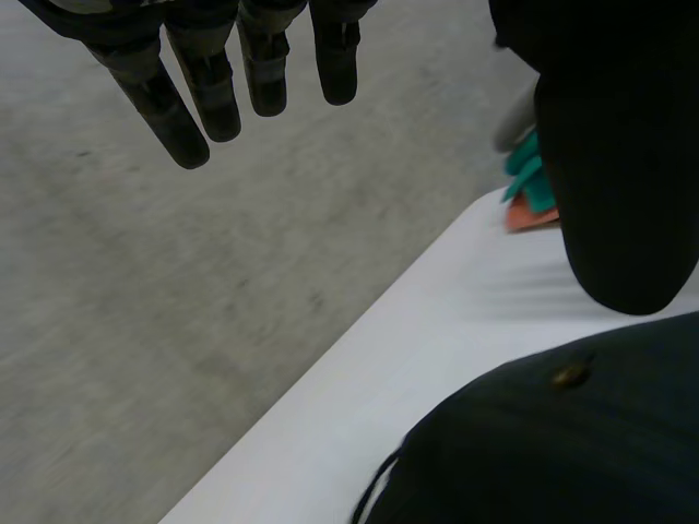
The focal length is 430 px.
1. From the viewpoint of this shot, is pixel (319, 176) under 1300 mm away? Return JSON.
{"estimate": true}
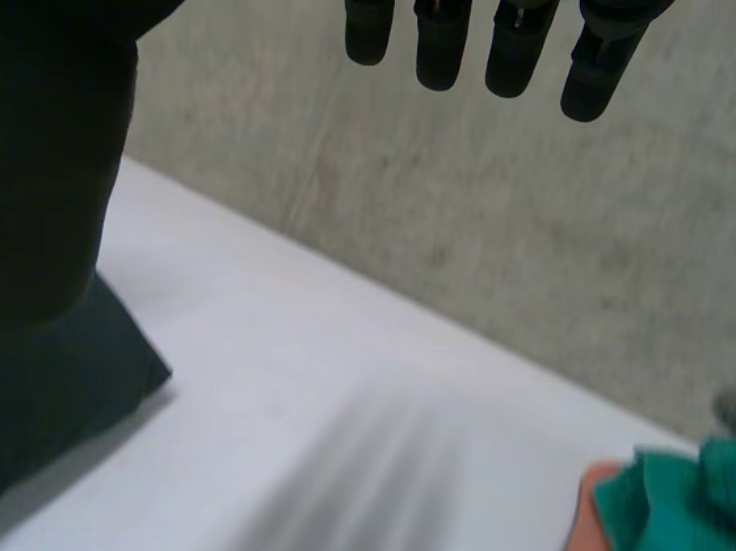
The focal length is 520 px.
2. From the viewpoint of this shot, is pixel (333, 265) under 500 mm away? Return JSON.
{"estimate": false}
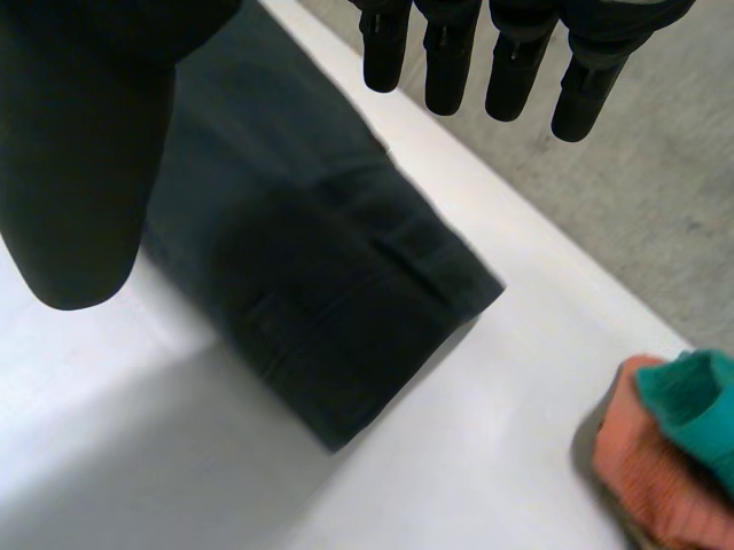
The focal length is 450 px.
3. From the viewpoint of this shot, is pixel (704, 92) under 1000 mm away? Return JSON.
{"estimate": true}
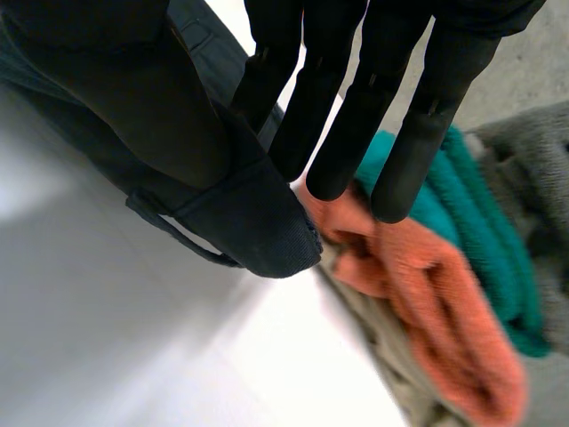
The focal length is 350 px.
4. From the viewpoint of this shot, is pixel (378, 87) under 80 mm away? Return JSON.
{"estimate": false}
